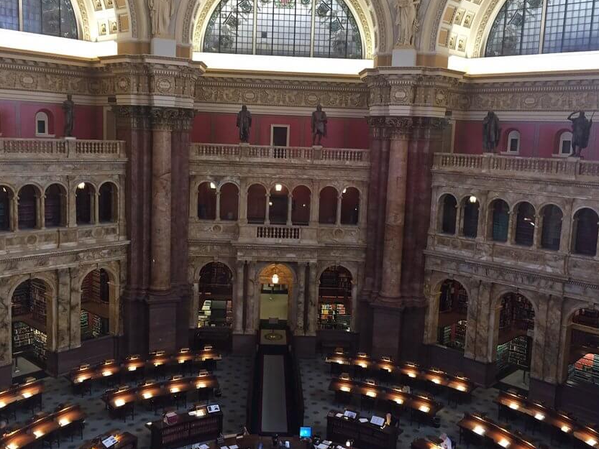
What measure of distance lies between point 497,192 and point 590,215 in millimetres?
4017

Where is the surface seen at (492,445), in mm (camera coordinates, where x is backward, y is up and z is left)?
(-23869, -8491, -7418)

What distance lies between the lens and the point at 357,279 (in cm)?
3230

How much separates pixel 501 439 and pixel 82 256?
1982cm

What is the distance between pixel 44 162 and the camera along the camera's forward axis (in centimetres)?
2695

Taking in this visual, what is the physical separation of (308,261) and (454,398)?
9.55 m

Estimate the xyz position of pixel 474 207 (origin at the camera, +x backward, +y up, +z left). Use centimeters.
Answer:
(-3014, 82, -859)

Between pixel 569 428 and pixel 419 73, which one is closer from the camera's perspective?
pixel 569 428

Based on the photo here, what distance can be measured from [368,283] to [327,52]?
42.4 ft

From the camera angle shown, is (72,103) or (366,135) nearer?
(72,103)

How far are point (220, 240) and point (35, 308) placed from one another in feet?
33.3

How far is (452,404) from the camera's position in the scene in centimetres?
2801

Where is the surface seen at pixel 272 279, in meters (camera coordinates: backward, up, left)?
(-34.29, -3.05, 1.53)

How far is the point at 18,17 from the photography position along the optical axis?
28.6 metres

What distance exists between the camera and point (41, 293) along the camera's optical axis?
3108 centimetres

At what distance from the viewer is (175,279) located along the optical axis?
31.4m

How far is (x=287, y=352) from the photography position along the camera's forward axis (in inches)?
1221

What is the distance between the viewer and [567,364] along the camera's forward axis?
27497 millimetres

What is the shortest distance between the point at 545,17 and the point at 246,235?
18514 millimetres

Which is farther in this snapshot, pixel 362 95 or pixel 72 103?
pixel 362 95

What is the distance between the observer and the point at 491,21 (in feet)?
105
